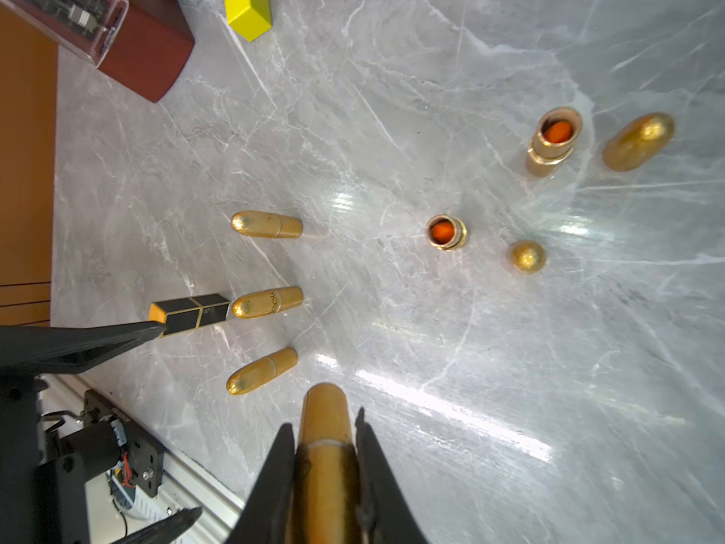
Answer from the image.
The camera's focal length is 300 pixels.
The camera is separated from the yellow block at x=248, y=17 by 258 mm.
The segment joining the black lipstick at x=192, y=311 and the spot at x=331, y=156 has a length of 183 mm.
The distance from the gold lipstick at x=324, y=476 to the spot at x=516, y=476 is 193 mm.
